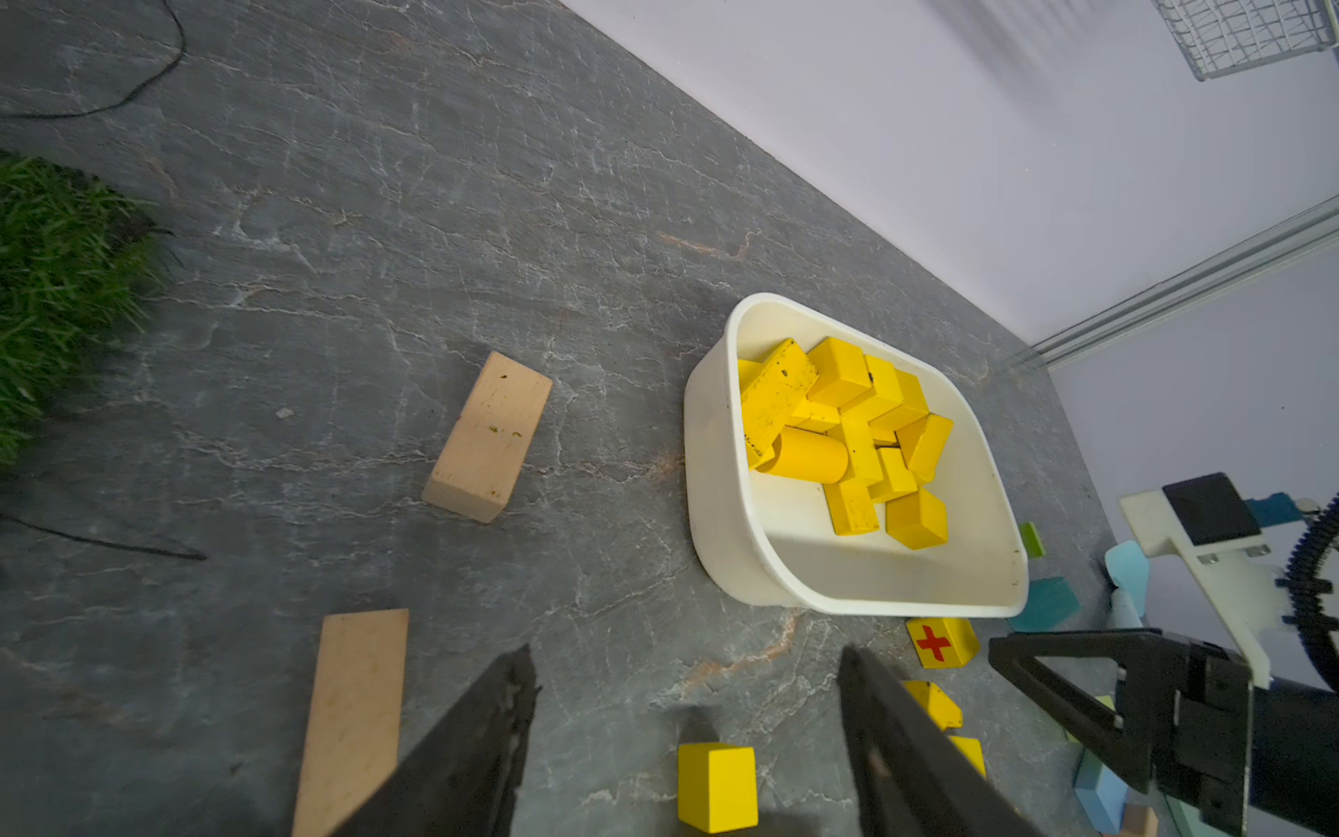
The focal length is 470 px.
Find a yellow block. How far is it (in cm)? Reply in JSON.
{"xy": [718, 771], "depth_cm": 19.2}
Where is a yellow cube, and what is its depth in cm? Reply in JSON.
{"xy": [839, 358], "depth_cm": 29.4}
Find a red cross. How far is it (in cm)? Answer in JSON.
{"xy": [932, 643], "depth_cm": 31.3}
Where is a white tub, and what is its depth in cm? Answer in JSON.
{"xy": [746, 545], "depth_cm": 20.5}
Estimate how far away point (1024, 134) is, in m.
0.515
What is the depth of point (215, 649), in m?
0.147
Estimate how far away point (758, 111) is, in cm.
48.9
